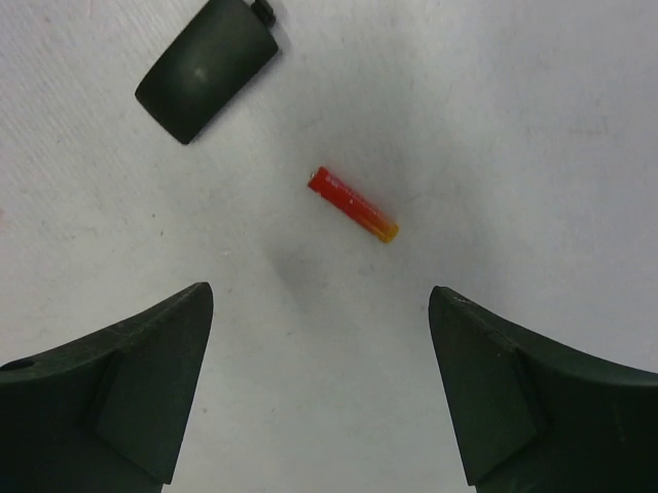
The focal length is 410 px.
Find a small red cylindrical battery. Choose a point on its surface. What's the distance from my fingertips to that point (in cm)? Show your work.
Where the fingertips would meet: pixel (318, 296), depth ≈ 14.9 cm
Small red cylindrical battery: pixel (325, 184), depth ≈ 16.8 cm
Forward = object depth - fingertip depth = 16.8 - 14.9 = 1.9 cm
Right of the fingertips ≈ 0.2 cm
Down from the fingertips ≈ -4.4 cm
Total distance = √(forward² + right² + down²) = √(1.9² + 0.2² + (-4.4)²) = 4.8 cm
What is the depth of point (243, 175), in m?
0.171
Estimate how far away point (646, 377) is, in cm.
6.8
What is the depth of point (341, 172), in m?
0.168
